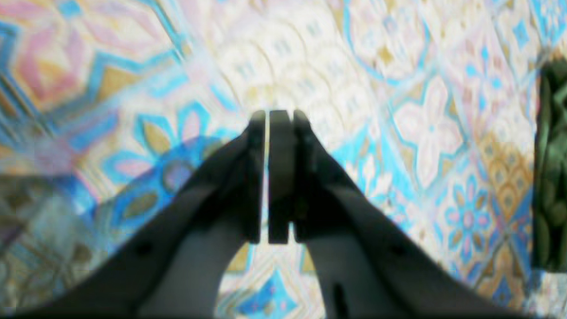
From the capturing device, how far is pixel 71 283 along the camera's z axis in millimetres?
133

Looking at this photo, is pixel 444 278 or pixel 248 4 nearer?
pixel 444 278

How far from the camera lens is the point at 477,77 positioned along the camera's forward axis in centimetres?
28.0

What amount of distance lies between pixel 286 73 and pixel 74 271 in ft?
0.474

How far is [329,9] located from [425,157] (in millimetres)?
133

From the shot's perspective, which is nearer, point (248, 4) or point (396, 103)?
point (248, 4)

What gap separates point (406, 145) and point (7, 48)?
236mm

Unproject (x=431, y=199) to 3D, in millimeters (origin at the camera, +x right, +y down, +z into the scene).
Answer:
(117, 32, 249)

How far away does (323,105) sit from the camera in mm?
196

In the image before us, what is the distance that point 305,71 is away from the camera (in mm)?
190

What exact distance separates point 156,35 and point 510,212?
1.128ft

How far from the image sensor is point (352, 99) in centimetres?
20.8

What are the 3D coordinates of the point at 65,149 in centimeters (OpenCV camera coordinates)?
(-9.3, -0.4, 13.1)

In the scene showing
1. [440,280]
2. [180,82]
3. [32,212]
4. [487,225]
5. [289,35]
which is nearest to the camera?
[440,280]

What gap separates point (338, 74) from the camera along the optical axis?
203mm

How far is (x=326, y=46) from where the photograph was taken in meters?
0.198

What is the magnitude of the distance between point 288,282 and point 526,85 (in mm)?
324

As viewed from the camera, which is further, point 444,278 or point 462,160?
point 462,160

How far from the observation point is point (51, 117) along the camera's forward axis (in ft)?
0.422

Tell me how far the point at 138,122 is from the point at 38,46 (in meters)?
0.049

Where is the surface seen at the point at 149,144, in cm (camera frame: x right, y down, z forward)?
(-6.4, -0.7, 14.7)

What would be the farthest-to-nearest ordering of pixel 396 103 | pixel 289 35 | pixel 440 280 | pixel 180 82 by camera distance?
pixel 396 103, pixel 289 35, pixel 180 82, pixel 440 280

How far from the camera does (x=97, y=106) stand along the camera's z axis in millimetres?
137
